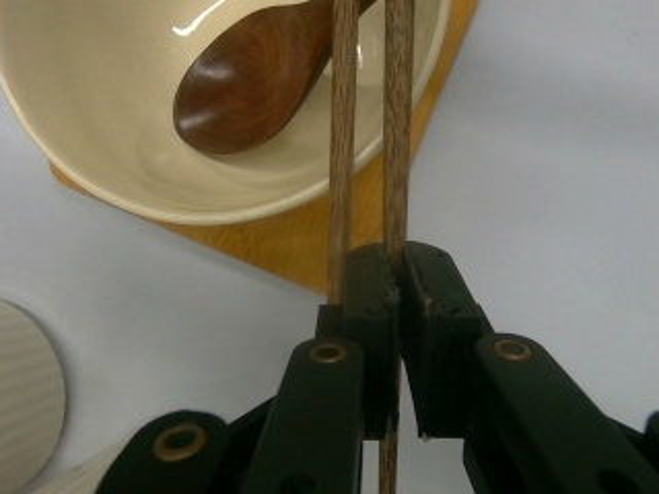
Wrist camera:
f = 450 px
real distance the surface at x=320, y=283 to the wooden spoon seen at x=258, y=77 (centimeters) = 7.7
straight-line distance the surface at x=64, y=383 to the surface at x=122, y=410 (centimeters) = 2.7
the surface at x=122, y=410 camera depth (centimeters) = 18.8
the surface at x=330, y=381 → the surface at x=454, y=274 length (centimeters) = 3.6
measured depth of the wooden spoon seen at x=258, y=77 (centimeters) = 14.6
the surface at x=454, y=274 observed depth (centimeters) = 8.8
